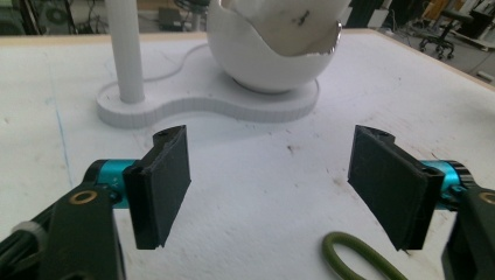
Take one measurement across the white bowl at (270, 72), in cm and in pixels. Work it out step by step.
Real size ≈ 12.0 cm
Edges: (208, 39), (330, 61)
Size in pixels = √((330 − 208)² + (61 − 39)²) = 124 px
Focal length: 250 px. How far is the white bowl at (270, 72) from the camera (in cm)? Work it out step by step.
Depth = focal length × real size / size in pixels = 250 × 12.0 / 124 = 24.2 cm
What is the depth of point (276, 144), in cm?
23.4
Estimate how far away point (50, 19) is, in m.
1.221
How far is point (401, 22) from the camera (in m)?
3.714
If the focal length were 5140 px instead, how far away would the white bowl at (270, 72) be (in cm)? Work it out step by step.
Depth = focal length × real size / size in pixels = 5140 × 12.0 / 124 = 497.4 cm
